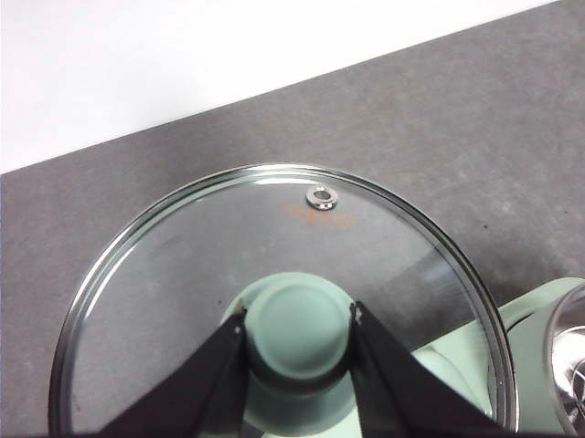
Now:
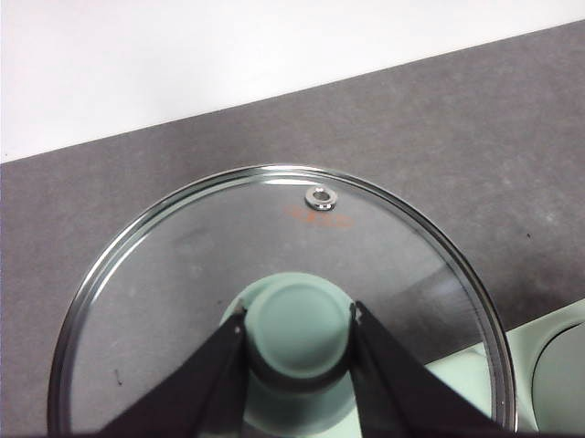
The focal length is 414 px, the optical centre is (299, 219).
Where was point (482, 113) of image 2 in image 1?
[435, 108]
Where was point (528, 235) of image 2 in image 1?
[485, 227]
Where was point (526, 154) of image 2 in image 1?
[479, 146]
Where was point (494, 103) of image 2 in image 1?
[447, 97]
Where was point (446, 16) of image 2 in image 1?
[393, 14]
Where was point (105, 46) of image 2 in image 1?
[40, 64]
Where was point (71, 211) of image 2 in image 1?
[20, 235]
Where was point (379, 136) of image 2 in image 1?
[335, 137]
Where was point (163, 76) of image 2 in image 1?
[105, 90]
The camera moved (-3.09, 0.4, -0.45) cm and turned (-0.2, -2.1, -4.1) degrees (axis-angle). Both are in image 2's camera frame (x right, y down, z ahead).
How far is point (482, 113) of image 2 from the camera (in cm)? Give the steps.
Same point in image 1: (435, 108)
Lens distortion: small
With the camera's turn undone = (435, 108) rotated by (0.2, 2.1, 4.1) degrees = (460, 116)
Disparity in x = 460 - 482 = -22 px
Pixels from centre = 460 - 299 = 161 px
Depth = (focal length · move right - pixels from centre · move ahead) / disparity = (414 · (-3.09) - 161 · (-0.45)) / (-22) = (-1279.26 - (-72.45)) / (-22) = -1206.81 / (-22) = 54.9 cm
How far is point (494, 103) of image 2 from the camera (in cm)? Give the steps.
Same point in image 1: (447, 97)
Lens distortion: small
With the camera's turn undone = (447, 97) rotated by (0.2, 2.1, 4.1) degrees = (473, 105)
Disparity in x = 473 - 494 = -21 px
Pixels from centre = 473 - 299 = 174 px
Depth = (focal length · move right - pixels from centre · move ahead) / disparity = (414 · (-3.09) - 174 · (-0.45)) / (-21) = (-1279.26 - (-78.3)) / (-21) = -1200.96 / (-21) = 57.2 cm
